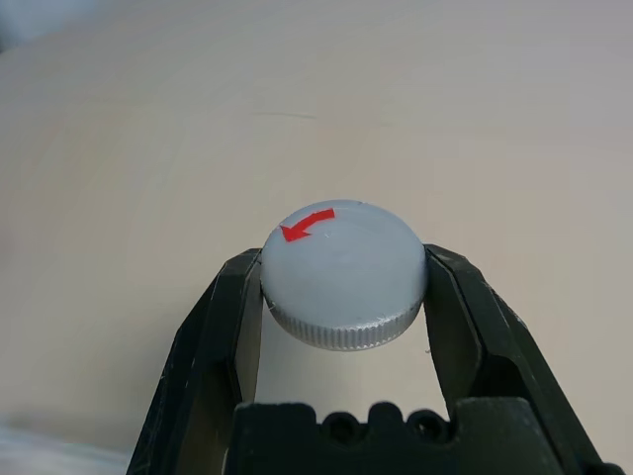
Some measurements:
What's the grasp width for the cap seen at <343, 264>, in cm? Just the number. 4.9
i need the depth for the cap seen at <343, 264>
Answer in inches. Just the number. 4.6
